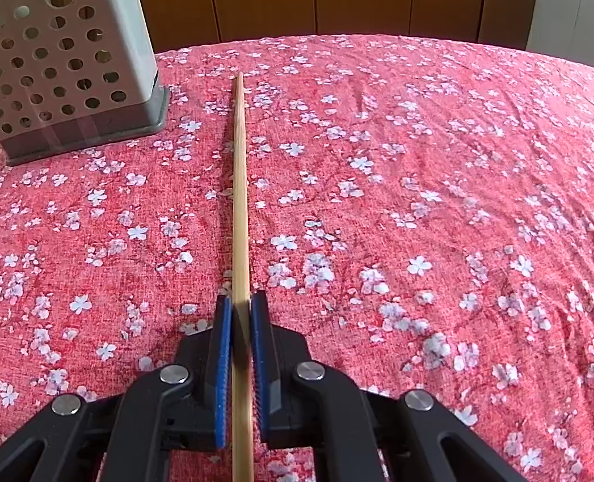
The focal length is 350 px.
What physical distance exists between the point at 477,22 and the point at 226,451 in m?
1.781

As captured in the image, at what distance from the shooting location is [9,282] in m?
0.134

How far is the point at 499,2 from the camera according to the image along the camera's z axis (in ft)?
3.729

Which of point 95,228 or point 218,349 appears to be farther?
point 95,228

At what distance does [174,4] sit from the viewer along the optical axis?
0.997 metres

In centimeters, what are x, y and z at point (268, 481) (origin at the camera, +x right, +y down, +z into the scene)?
(-0.6, 8.0, 9.6)

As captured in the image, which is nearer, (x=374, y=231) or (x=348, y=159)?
(x=374, y=231)

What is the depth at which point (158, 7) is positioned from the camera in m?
0.986

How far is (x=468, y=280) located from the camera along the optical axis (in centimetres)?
14.0

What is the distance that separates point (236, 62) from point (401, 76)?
13.3 cm

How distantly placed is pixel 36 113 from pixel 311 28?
50.99 inches

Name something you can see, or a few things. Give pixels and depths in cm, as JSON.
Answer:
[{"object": "perforated holder", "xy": [50, 59], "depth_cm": 14.2}]

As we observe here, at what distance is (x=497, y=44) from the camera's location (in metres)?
1.332

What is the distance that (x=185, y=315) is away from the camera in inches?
5.16

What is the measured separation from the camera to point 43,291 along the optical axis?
0.437ft

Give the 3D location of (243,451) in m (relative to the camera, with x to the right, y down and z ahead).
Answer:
(-0.015, 0.069, 0.099)

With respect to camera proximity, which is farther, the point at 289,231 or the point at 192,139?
the point at 192,139

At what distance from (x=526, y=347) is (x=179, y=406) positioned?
0.133 meters
